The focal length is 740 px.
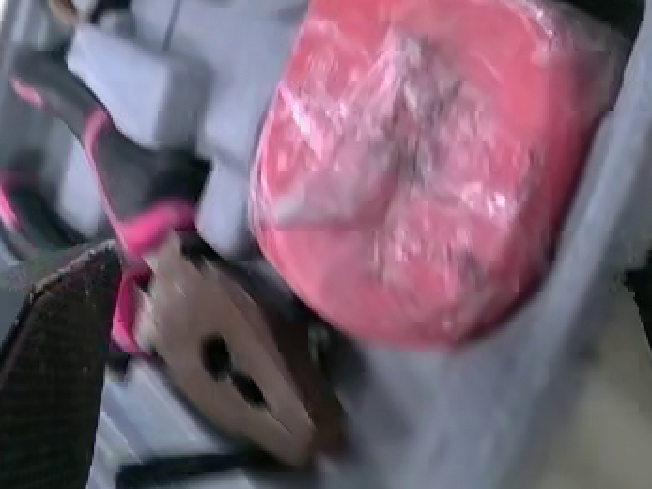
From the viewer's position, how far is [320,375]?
0.13 m

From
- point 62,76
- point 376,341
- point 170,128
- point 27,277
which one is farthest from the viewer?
point 62,76

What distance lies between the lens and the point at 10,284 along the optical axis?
76 millimetres

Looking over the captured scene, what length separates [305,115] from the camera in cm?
10.9

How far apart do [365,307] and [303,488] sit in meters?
0.04

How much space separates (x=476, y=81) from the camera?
0.296 feet

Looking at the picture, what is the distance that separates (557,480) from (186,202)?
0.291ft

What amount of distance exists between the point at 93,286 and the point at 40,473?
0.03 meters

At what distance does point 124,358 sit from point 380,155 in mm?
91

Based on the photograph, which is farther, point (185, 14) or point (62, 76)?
point (62, 76)

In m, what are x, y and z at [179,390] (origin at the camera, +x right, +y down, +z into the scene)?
(-0.030, 0.029, 0.149)

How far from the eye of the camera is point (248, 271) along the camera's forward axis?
14.0 cm

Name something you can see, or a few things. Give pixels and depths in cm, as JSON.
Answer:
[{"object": "pink tape measure", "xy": [421, 145], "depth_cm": 9.5}]

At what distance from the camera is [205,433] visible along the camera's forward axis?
0.14m

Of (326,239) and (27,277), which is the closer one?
(27,277)

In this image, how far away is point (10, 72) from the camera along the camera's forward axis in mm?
210

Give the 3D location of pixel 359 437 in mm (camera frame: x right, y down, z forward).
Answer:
(5, 31, 120)

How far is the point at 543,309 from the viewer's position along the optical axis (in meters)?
0.09
